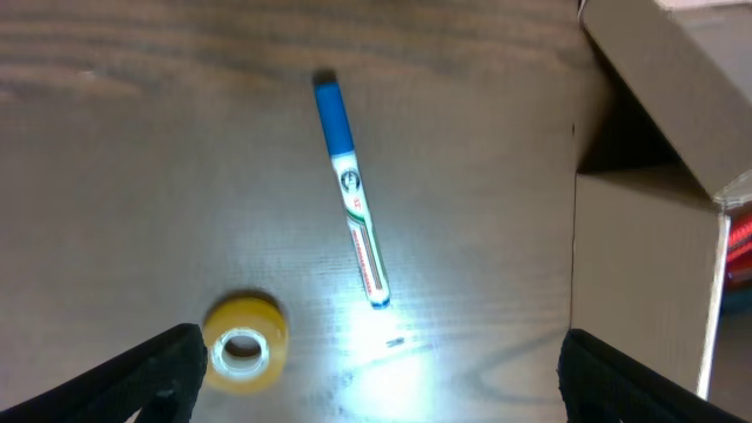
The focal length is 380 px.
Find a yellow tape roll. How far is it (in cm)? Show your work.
Position in the image: (247, 321)
Edge pixels: (245, 299), (245, 393)
Apparent size = 393 - 299 = 94 px
Real size: about 6.1 cm
Depth = focal length * real size / apparent size = 380 * 6.1 / 94 = 24.7 cm
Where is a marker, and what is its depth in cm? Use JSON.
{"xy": [337, 135], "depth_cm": 21.3}
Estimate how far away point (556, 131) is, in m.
0.249
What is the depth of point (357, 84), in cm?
22.2
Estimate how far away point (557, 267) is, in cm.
27.6
